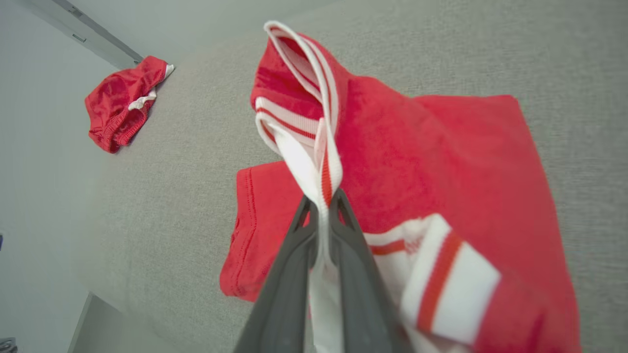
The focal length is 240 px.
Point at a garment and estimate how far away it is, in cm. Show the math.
Pixel: (118, 102)
Edge pixels: (92, 139), (155, 57)
Span in the image = sqrt((155 - 92)**2 + (139 - 57)**2) = 103 px
Real span ~ 21.6 cm
Depth = focal length * real span / span in the image = 240 * 21.6 / 103 = 50.3 cm
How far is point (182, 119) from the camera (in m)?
0.393
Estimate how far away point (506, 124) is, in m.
0.170
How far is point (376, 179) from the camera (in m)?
0.178
